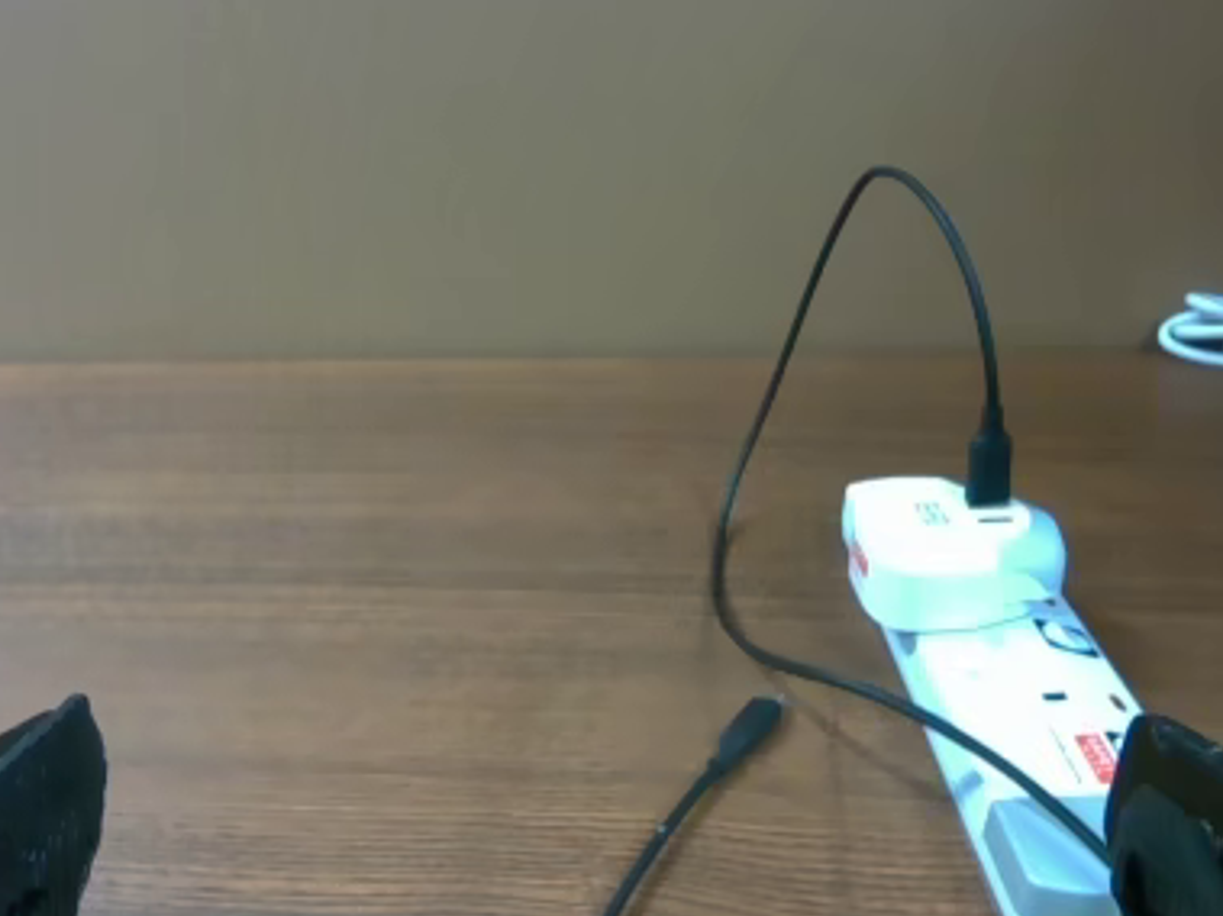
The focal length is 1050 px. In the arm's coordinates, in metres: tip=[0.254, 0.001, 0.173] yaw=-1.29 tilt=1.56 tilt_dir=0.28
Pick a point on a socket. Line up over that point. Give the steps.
Socket: pixel (1021, 685)
Going straight down, the gripper lands: below the image
Error right in the image ~ 0.125 m
Error up in the image ~ 0.185 m
Image right, in the arm's axes = (cos(yaw), sin(yaw)) = (cos(-1.29), sin(-1.29)) = (0.277, -0.961)
Image up, in the arm's axes = (-sin(yaw), cos(yaw)) = (0.961, 0.277)
Move = error right * image right + error up * image up = 0.125 * (0.277, -0.961) + 0.185 * (0.961, 0.277) = (0.212, -0.069) m
Target = tip + move = (0.254, 0.001) + (0.212, -0.069) = (0.466, -0.068) m
Length of the move = sqrt(0.212**2 + (-0.069)**2) = 0.223 m
Lined up already (within 0.02 m)? 0.223 >= 0.02, so no
